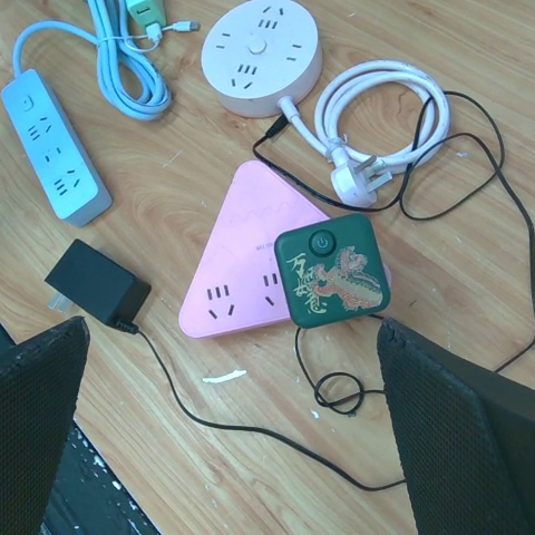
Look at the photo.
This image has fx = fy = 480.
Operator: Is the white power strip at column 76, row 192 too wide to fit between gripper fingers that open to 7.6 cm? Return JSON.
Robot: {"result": false}
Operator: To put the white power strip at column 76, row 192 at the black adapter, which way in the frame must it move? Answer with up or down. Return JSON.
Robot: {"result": "down"}
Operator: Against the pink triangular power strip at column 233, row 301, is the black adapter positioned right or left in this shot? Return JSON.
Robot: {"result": "left"}
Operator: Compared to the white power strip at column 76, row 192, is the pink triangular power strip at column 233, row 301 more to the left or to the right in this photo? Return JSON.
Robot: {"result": "right"}
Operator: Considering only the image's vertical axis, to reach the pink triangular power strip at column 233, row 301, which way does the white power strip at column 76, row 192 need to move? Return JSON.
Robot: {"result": "down"}
